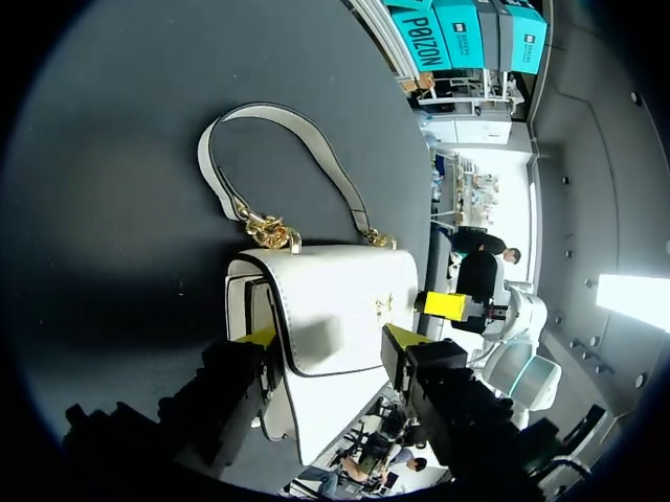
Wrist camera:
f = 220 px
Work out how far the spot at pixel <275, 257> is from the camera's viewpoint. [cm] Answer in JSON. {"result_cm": 11.2}
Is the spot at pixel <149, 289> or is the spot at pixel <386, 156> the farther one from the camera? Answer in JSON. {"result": "spot at pixel <386, 156>"}
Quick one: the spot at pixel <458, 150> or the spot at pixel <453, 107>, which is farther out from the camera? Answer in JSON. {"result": "spot at pixel <458, 150>"}
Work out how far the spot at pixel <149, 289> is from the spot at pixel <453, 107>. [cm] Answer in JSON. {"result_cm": 454.4}
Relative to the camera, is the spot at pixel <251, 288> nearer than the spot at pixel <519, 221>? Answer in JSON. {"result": true}
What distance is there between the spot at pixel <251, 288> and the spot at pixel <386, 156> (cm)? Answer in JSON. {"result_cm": 29.8}
